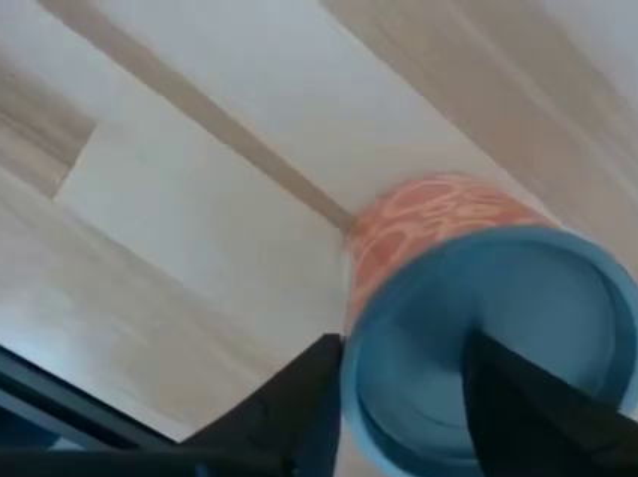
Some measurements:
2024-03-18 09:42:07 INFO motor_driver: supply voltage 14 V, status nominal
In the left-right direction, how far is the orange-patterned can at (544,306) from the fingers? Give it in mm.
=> right by 25
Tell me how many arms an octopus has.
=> An octopus has eight arms.
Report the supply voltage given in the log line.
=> 14 V
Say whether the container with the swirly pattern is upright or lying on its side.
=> upright
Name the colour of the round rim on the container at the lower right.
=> blue
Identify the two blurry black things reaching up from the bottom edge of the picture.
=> gripper fingers
